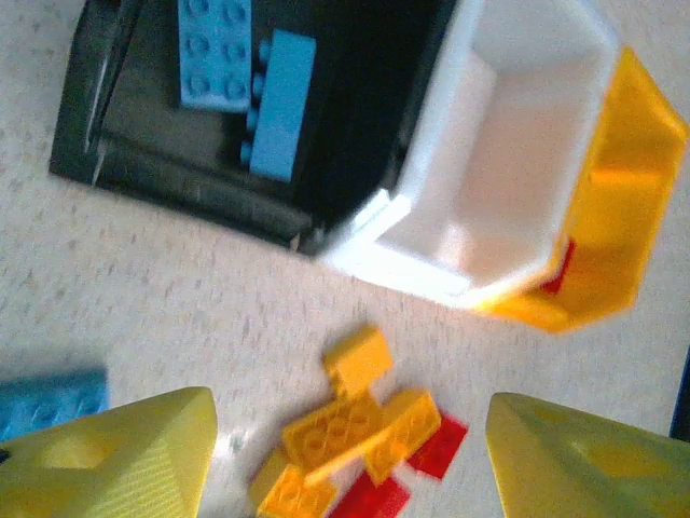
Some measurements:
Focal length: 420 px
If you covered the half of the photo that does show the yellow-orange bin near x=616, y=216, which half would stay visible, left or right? Left
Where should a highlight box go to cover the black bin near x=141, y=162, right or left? Left
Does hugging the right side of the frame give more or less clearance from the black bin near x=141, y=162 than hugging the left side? More
